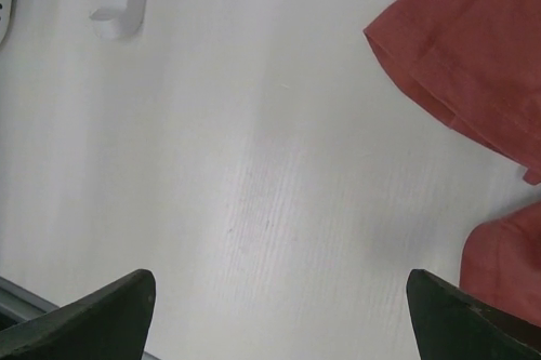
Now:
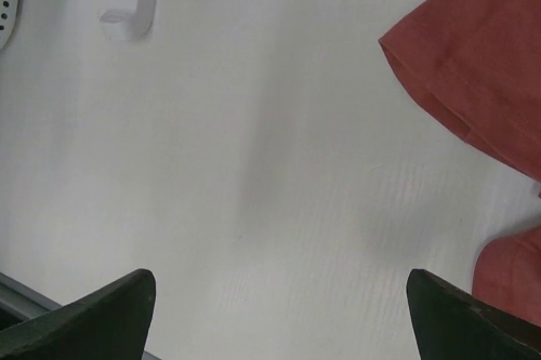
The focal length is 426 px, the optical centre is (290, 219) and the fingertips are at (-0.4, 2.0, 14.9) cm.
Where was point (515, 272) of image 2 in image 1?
[501, 255]
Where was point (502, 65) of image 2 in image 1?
[484, 50]
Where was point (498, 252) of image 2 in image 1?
[484, 236]
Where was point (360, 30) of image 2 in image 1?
[346, 21]
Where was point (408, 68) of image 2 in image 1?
[392, 57]
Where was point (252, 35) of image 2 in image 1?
[242, 30]
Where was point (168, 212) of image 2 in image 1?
[162, 212]
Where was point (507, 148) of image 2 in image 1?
[491, 133]
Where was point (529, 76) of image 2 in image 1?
[510, 60]
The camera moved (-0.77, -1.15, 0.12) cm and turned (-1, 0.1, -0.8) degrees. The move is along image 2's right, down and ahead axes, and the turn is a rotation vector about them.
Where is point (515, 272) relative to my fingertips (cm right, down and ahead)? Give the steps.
Same point in image 1: (501, 255)
Lens distortion: small
Corrected for the turn = (501, 255) rotated by (1, -0.1, 0.8) degrees = (499, 250)
Shift in y = 250 - 272 = -22 px
Pixels from centre = 250 - 219 = 31 px
Depth = (focal length × move down - pixels from centre × move ahead) / shift = (426 × (-1.15) - 31 × 0.12) / (-22) = (-489.9 - 3.72) / (-22) = -493.62 / (-22) = 22.4 cm
Right of the camera = (x - centre x) × depth / focal length = (515 - 290) × 22.4 / 426 = 11.8 cm
Down from the camera = (y - centre y) × depth / focal length = (272 - 219) × 22.4 / 426 = 2.8 cm
From the fingertips = (right, down, depth) - fingertips = (11.8, 2.8, 22.4) - (-0.4, 2.0, 14.9) = (12.2, 0.8, 7.5) cm
Between the fingers? no
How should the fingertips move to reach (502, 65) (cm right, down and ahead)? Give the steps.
Same point in image 1: (484, 50)
Lens distortion: small
Corrected for the turn = (484, 50) rotated by (1, -0.1, 0.8) degrees = (487, 44)
Shift in y = 44 - 65 = -21 px
Pixels from centre = 44 - 219 = -175 px
Depth = (focal length × move down - pixels from centre × move ahead) / shift = (426 × (-1.15) - (-175) × 0.12) / (-21) = (-489.9 - (-21)) / (-21) = -468.9 / (-21) = 22.3 cm
Right of the camera ≈ 11.2 cm
Down from the camera ≈ -8.2 cm
From the fingertips = (right, down, depth) - fingertips = (11.2, -8.2, 22.3) - (-0.4, 2.0, 14.9) = (11.6, -10.2, 7.4) cm
Between the fingers? no
